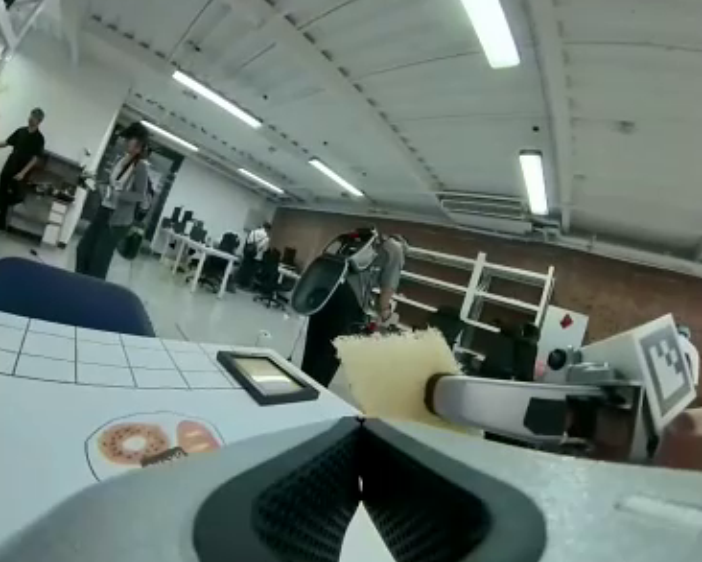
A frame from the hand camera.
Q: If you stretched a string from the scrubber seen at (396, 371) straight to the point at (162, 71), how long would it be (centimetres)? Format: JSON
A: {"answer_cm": 448.2}
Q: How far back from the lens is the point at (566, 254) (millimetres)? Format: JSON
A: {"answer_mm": 3471}
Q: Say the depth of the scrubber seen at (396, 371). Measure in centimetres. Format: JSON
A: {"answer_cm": 15.4}
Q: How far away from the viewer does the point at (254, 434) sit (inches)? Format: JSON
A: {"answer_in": 11.8}
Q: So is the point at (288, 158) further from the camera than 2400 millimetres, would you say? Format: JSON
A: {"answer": true}
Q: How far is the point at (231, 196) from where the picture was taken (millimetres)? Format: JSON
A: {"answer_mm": 4886}
